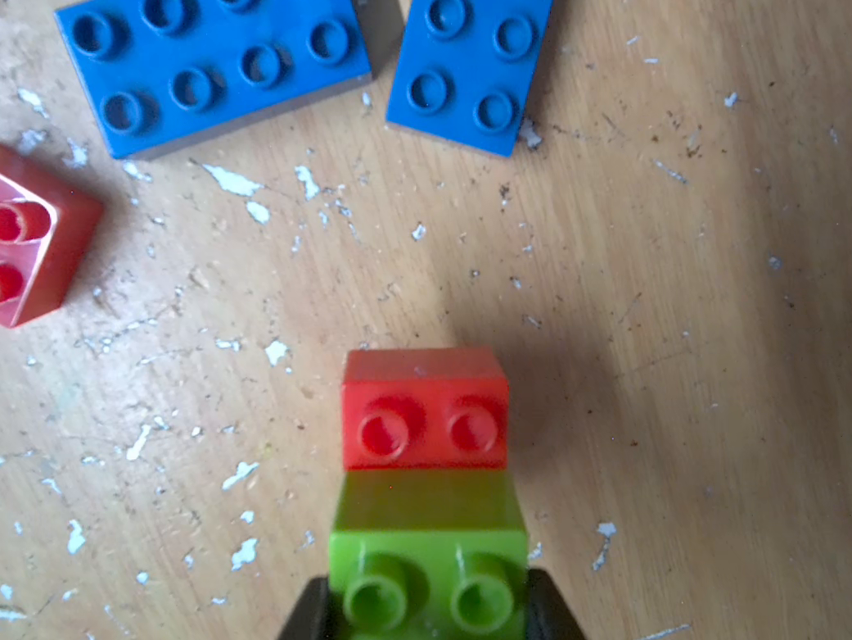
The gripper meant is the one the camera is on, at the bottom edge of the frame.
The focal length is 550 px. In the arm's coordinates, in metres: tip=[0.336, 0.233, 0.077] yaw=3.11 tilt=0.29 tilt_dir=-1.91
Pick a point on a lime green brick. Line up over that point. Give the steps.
Lime green brick: pixel (430, 532)
Where the gripper would land: (413, 606)
Offset right in the image ≈ 0.001 m
Offset up in the image ≈ 0.020 m
Image right, in the arm's axes = (cos(yaw), sin(yaw)) = (cos(3.11), sin(3.11)) = (-1.000, 0.032)
Image up, in the arm's axes = (-sin(yaw), cos(yaw)) = (-0.032, -1.000)
Move = offset right × image right + offset up × image up = 0.001 × (-1.000, 0.032) + 0.020 × (-0.032, -1.000) = (-0.002, -0.020) m
Goal = tip + move = (0.336, 0.233) + (-0.002, -0.020) = (0.334, 0.213) m
Distance to move = √((-0.002)² + (-0.020)²) = 0.02010 m
Lined up before the move (within 0.02 m)? 0.02010 ≥ 0.02, so no
